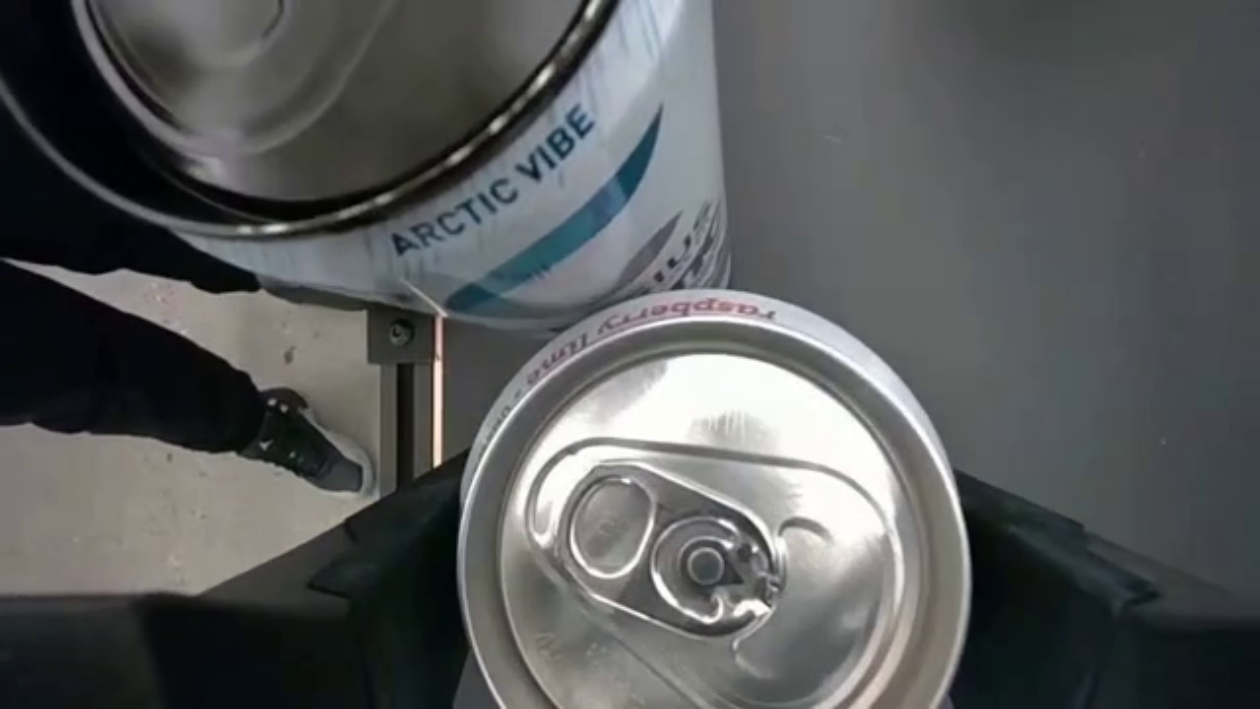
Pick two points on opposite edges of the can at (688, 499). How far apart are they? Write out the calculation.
Physical span ≈ 5.6 cm
Opposite edges: (461, 499), (957, 499)
Span in the image = 957 − 461 = 496 px
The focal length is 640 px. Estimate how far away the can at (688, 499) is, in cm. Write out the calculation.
Distance = focal length × physical span / span in the image = 640 × 5.6 / 496 = 7.2 cm
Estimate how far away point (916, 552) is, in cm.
7.1
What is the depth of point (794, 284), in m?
0.190
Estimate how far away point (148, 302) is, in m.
1.259
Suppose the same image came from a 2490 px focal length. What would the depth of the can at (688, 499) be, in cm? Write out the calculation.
Distance = focal length × physical span / span in the image = 2490 × 5.6 / 496 = 28.1 cm
